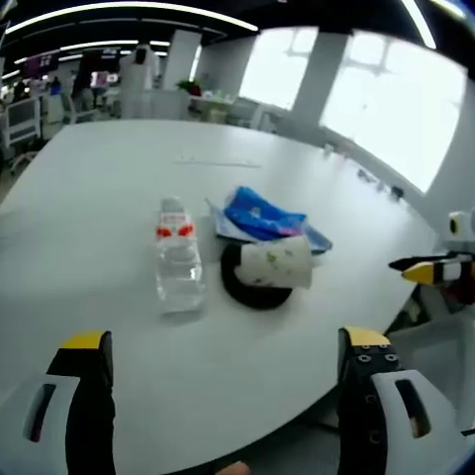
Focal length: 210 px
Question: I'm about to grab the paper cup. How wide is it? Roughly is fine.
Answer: 52 mm.

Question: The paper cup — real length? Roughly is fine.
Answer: 82 mm.

